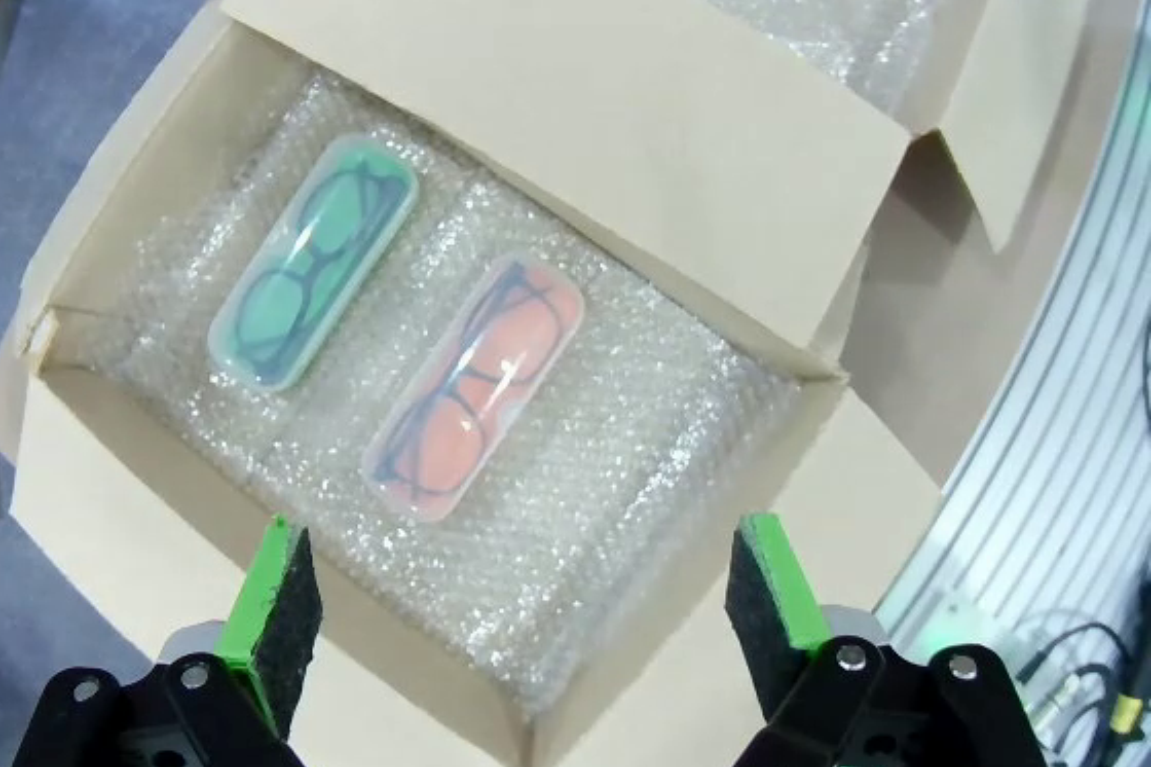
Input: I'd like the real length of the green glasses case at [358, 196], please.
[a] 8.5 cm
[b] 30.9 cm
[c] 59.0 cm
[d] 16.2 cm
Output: [d]
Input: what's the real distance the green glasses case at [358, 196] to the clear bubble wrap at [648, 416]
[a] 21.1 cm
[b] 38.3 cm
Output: [a]
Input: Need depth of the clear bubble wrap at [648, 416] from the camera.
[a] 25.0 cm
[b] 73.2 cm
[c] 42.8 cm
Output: [c]
